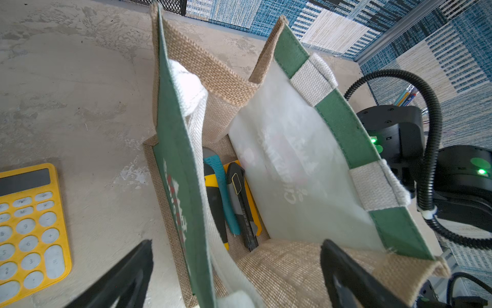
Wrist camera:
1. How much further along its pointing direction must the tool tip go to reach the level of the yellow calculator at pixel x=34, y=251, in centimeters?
Approx. 6.8 centimeters.
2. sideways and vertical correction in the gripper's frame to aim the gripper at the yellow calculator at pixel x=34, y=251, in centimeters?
Left: 24.0 centimeters, down: 10.6 centimeters.
